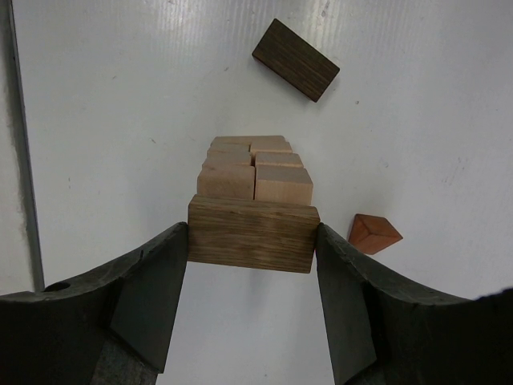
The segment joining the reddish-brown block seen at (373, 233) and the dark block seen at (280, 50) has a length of 16.4cm.
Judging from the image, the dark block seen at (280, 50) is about 5.9cm long.
